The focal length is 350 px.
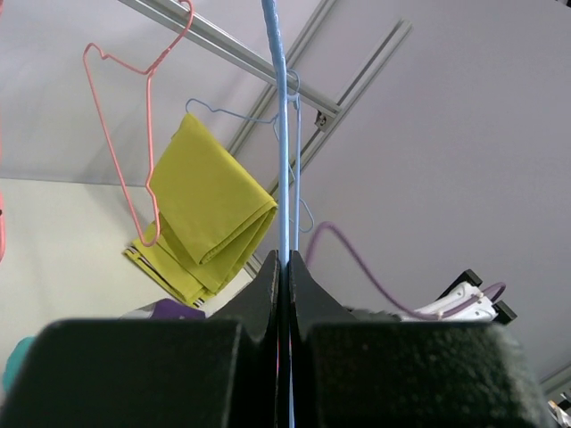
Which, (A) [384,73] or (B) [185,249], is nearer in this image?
(B) [185,249]

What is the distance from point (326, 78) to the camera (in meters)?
0.961

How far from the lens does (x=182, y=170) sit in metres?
0.754

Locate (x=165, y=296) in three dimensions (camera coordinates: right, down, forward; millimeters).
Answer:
(-260, 169, 734)

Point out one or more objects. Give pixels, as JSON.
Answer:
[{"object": "wire", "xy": [281, 134]}]

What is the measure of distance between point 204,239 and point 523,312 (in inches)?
27.36

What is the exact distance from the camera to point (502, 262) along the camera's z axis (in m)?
0.754

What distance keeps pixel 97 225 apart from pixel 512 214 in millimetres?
904

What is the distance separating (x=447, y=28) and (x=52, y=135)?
2.957 ft

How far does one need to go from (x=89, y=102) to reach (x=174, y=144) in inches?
7.73

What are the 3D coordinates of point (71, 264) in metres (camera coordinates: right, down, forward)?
(-0.410, 0.090, 0.653)

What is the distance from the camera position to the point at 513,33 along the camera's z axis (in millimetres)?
720

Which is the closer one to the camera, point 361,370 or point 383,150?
point 361,370

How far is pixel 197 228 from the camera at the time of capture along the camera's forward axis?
0.743 m

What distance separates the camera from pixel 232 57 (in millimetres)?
514

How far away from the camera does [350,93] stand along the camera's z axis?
0.818m

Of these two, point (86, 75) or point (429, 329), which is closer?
point (429, 329)

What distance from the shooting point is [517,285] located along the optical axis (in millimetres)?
741
